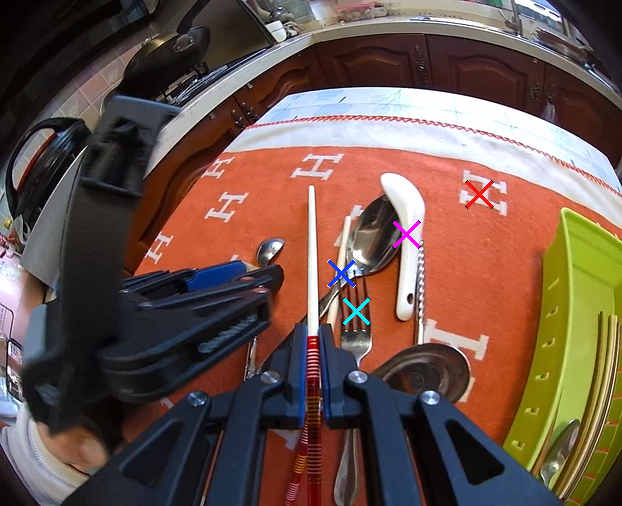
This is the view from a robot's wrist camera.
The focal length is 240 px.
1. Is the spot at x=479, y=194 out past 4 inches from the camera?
Yep
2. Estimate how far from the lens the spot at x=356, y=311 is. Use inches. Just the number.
6.1
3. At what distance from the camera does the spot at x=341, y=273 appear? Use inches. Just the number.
6.8
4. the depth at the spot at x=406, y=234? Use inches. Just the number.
5.9
